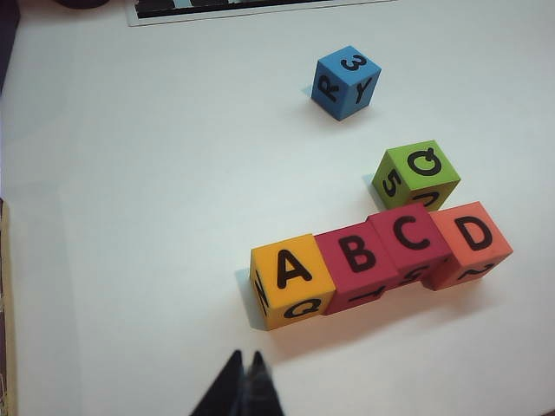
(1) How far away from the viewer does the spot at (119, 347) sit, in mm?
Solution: 297
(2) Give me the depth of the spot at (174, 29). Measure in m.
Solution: 0.517
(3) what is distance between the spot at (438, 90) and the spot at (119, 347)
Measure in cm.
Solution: 45.3
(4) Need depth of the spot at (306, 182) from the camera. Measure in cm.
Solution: 39.9
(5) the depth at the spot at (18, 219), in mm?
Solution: 347
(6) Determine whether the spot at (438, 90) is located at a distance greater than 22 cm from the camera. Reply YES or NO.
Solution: YES
